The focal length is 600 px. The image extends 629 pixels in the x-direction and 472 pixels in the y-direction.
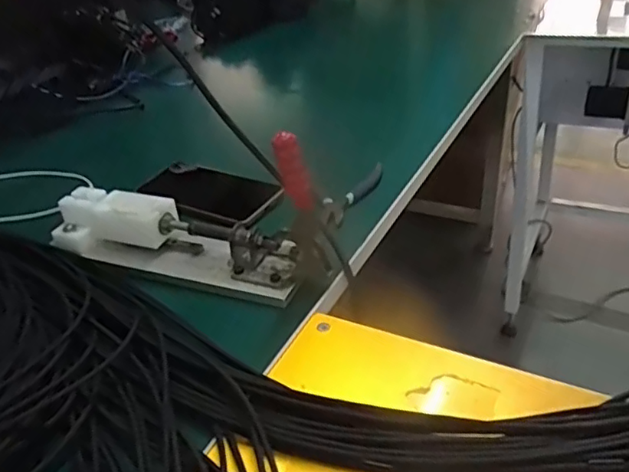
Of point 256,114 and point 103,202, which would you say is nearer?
point 103,202

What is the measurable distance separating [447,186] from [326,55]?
55.5 centimetres

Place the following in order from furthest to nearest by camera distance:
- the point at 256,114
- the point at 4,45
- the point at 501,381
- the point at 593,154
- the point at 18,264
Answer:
the point at 593,154, the point at 256,114, the point at 4,45, the point at 18,264, the point at 501,381

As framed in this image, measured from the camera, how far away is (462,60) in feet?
5.144

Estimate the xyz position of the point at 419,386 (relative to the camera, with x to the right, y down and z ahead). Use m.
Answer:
(0.073, 0.104, 0.414)

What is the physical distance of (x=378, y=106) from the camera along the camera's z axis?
1.561 m

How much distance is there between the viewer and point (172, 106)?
1191mm

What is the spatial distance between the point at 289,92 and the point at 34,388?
1.140 meters

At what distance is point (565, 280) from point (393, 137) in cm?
64.5

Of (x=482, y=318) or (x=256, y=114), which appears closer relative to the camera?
(x=256, y=114)

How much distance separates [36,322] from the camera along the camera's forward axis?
459 millimetres

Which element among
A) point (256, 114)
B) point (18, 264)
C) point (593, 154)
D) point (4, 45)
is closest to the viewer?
point (18, 264)

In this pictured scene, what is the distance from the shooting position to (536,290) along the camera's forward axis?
172.9 centimetres

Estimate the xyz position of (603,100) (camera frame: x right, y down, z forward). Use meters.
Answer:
(0.579, -0.271, 1.202)

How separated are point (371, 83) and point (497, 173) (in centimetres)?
44.3

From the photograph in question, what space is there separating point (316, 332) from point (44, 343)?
0.652ft

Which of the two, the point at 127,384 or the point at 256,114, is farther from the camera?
the point at 256,114

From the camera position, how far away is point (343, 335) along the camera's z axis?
0.464 meters

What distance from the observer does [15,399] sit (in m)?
0.374

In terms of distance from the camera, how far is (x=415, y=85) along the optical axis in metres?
1.573

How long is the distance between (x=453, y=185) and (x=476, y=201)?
0.082 m

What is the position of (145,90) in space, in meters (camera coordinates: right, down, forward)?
(-0.294, -0.255, 1.048)
